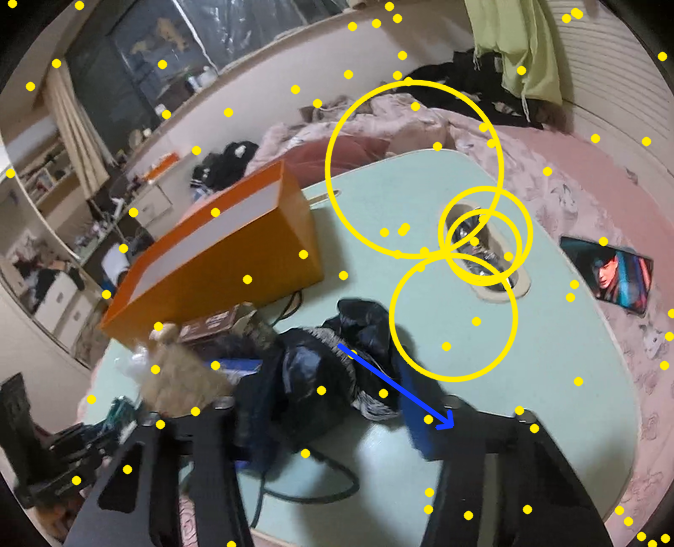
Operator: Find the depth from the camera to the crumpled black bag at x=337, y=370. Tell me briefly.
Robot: It's about 10.1 cm away.
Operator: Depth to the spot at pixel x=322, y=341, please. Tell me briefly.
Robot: The spot at pixel x=322, y=341 sits about 10.7 cm away.
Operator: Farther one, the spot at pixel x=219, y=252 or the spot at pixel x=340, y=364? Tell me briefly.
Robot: It would be the spot at pixel x=219, y=252.
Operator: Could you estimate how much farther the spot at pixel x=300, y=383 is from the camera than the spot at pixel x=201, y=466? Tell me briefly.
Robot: 4.8 cm.
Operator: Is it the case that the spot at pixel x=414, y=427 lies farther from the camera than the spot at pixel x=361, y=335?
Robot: No
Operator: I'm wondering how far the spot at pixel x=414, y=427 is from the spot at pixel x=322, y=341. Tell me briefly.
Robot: 5.1 cm
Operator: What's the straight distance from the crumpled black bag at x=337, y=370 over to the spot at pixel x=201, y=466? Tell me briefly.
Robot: 6.4 cm or so.
